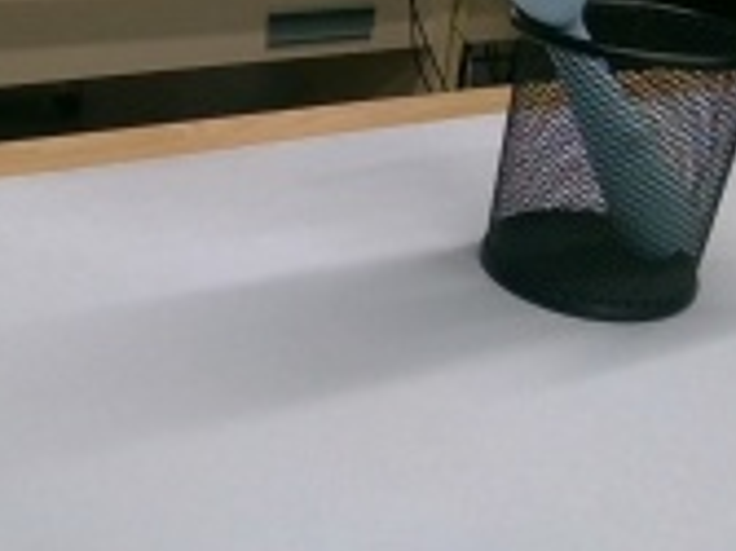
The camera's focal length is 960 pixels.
How far from the camera would you say the point at 522,517 is? Roughly is fine.
Answer:
Estimated at 262 millimetres.
Let me know the depth of the point at 231,160. Roughly is fine.
Answer:
462 millimetres from the camera.
Which sits further from the lens, the point at 209,59 or the point at 11,266?
Answer:
It would be the point at 209,59.
What's the distance to the point at 306,33 from the camera position? Roughly is fine.
Answer:
Looks like 1645 millimetres.
How far into the scene is the point at 6,121, counting from the camera? Roughly is fine.
Answer:
I'd estimate 1952 millimetres.
depth from camera for the point at 619,420
Roughly is fine.
Answer:
About 306 millimetres from the camera.
